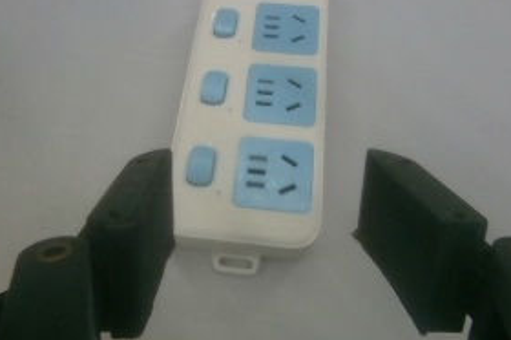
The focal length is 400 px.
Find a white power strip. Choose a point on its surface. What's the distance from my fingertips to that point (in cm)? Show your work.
Where the fingertips would meet: at (264, 174), depth: about 11.2 cm
White power strip: at (249, 147), depth: about 18.5 cm
Forward = object depth - fingertip depth = 18.5 - 11.2 = 7.3 cm
Right of the fingertips: about -0.1 cm
Down from the fingertips: about -0.9 cm
Straight-line distance = sqrt(forward^2 + right^2 + down^2) = sqrt(7.3^2 + (-0.1)^2 + (-0.9)^2) = 7.4 cm
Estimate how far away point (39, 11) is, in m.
0.262
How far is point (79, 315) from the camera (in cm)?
5.4
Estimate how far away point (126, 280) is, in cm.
7.2
